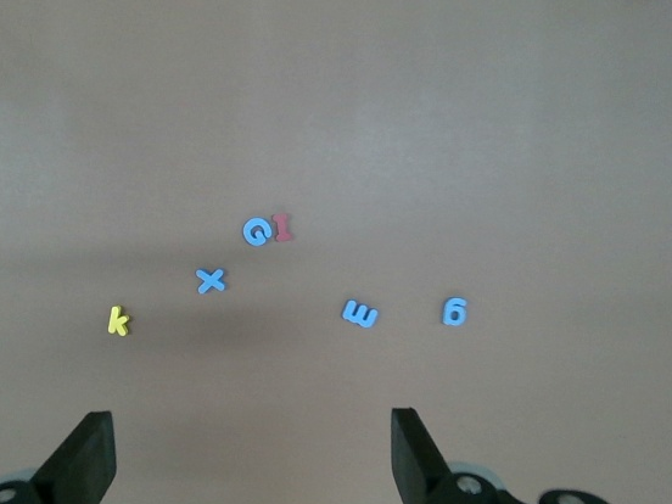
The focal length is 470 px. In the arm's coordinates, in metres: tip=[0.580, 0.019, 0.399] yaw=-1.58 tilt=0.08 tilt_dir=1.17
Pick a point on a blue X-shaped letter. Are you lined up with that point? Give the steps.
Blue X-shaped letter: at (213, 280)
Going straight down, the gripper lands at: (297, 267)
Offset right in the picture ≈ -0.099 m
Offset up in the picture ≈ -0.014 m
Picture right, in the arm's axes = (cos(yaw), sin(yaw)) = (cos(-1.58), sin(-1.58)) = (-0.009, -1.000)
Picture up, in the arm's axes = (-sin(yaw), cos(yaw)) = (1.000, -0.009)
Move = offset right * picture right + offset up * picture up = -0.099 * (-0.009, -1.000) + (-0.014) * (1.000, -0.009) = (-0.013, 0.099) m
New position = tip + move = (0.580, 0.019) + (-0.013, 0.099) = (0.567, 0.118) m
Distance to move = sqrt((-0.013)^2 + 0.099^2) = 0.100 m
Lined up (within 0.02 m)? 0.100 >= 0.02, so no
